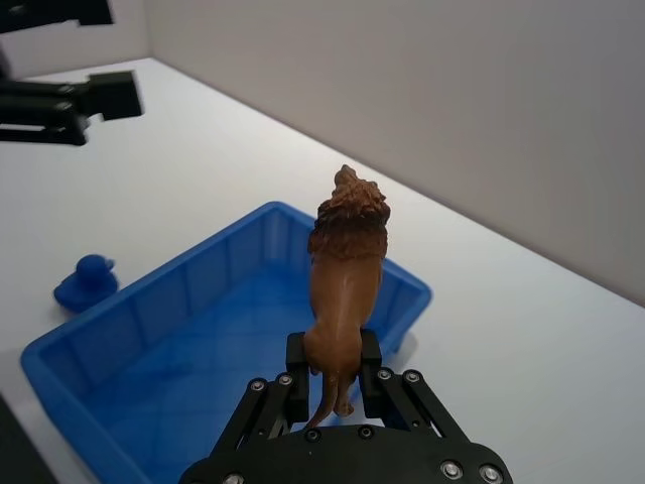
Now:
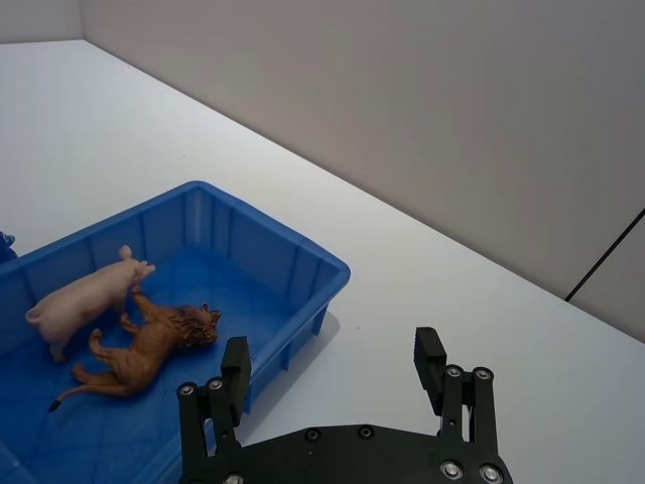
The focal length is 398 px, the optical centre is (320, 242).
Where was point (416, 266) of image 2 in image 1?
[492, 278]
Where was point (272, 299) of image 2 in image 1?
hidden
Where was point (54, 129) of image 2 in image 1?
[136, 150]
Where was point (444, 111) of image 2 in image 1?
[520, 116]
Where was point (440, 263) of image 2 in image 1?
[517, 274]
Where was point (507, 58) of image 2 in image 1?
[594, 59]
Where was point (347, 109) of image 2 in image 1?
[413, 116]
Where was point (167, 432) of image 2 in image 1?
hidden
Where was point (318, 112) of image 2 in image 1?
[383, 120]
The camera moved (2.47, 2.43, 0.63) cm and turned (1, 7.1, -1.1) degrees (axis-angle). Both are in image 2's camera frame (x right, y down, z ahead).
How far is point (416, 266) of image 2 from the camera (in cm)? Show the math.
In image 1: (492, 278)
Lens distortion: small
Corrected for the turn = (492, 278) rotated by (-1, -7.1, 1.1) degrees = (436, 286)
Parallax in x = 436 - 416 = 20 px
Pixels from centre = 436 - 320 = 116 px
Depth = (focal length · move right - pixels from centre · move ahead) / parallax = (398 · 2.47 - 116 · 0.63) / 20 = (983.06 - 73.08) / 20 = 909.98 / 20 = 45.5 cm
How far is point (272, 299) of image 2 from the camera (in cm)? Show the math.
In image 1: hidden, so can't triangulate
Estimated depth ≈ 37.2 cm
